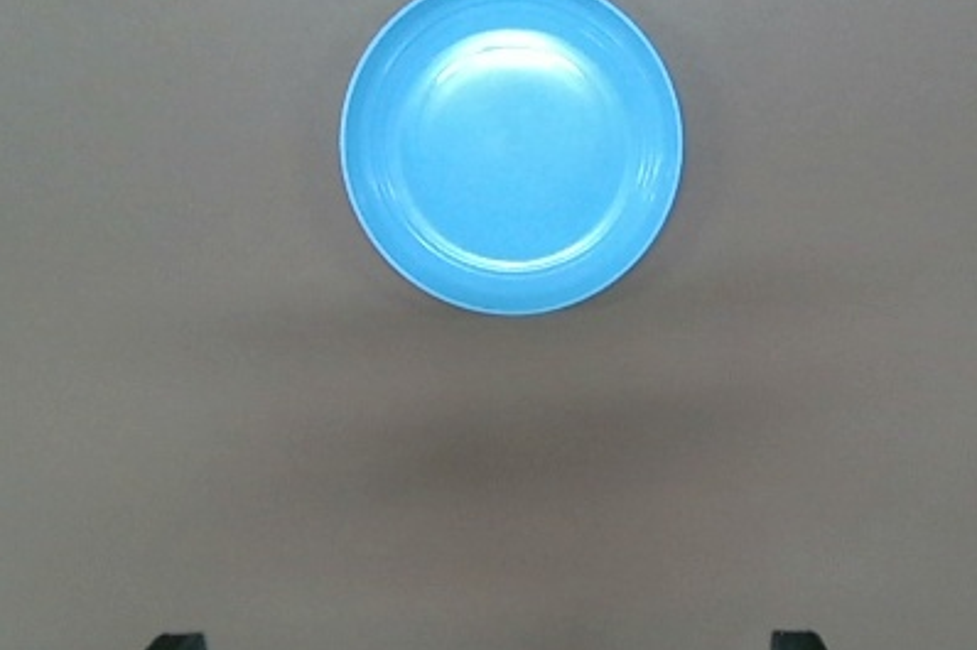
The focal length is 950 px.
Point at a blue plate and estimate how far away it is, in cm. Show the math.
Location: (509, 109)
Endpoints: (342, 142), (681, 142)
Size in pixels = 681 − 342 = 339 px
True size ≈ 19.7 cm
Distance from the camera = focal length × true size / size in pixels = 950 × 19.7 / 339 = 55.2 cm
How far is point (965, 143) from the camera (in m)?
0.577
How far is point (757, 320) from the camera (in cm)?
59.9
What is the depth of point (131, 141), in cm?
56.7
